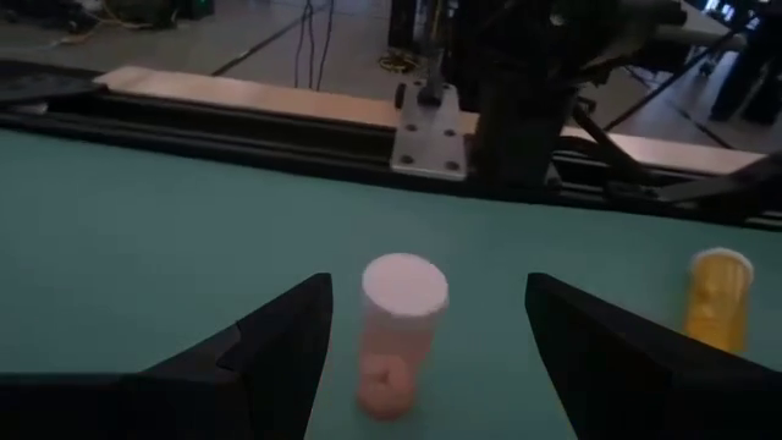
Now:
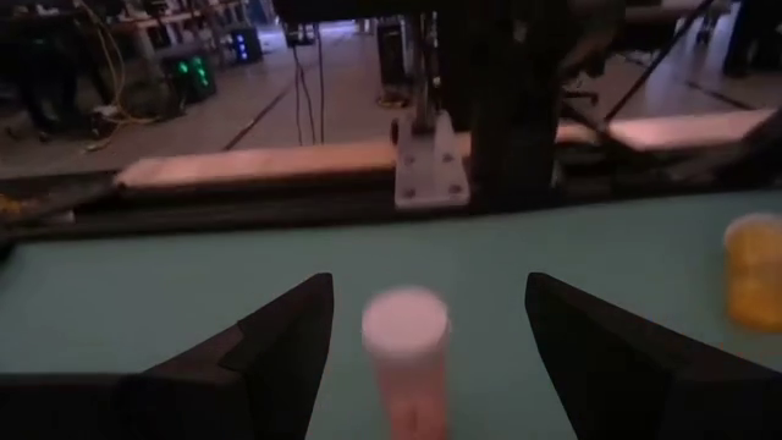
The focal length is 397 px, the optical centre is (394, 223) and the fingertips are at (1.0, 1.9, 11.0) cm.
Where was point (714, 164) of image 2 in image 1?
[699, 193]
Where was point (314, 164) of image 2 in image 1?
[310, 109]
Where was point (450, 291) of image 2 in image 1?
[435, 261]
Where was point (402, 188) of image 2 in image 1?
[399, 154]
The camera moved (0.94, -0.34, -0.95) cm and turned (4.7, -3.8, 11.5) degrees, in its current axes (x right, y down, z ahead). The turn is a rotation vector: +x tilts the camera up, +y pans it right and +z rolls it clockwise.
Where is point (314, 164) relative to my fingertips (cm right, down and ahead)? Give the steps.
Match in image 1: (310, 109)
Lens distortion: small, but the point shifts too little to triangulate reliably
Depth ≈ 33.5 cm
Right of the camera = (x - centre x) * depth / focal length = (314 - 394) * 33.5 / 397 = -6.8 cm
Down from the camera = (y - centre y) * depth / focal length = (164 - 223) * 33.5 / 397 = -5.0 cm
From the fingertips = (right, down, depth) - fingertips = (-6.8, -5.0, 33.5) - (1.0, 1.9, 11.0) = (-7.8, -6.9, 22.5) cm
Is that point where the fingertips would close? no
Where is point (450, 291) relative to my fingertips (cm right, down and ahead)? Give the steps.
Match in image 1: (435, 261)
Lens distortion: small
Corrected for the turn = (435, 261) rotated by (-4.7, 3.8, -11.5) degrees = (472, 283)
Shift in x = 472 - 450 = 22 px
Pixels from centre = 472 - 394 = 78 px
Depth = (focal length * move right - pixels from centre * move ahead) / shift = (397 * 0.94 - 78 * (-0.95)) / 22 = (373.18 - (-74.1)) / 22 = 447.28 / 22 = 20.3 cm
Right of the camera = (x - centre x) * depth / focal length = (450 - 394) * 20.3 / 397 = 2.9 cm
Down from the camera = (y - centre y) * depth / focal length = (291 - 223) * 20.3 / 397 = 3.5 cm
From the fingertips = (right, down, depth) - fingertips = (2.9, 3.5, 20.3) - (1.0, 1.9, 11.0) = (1.9, 1.6, 9.3) cm
Is that point where the fingertips would close? no
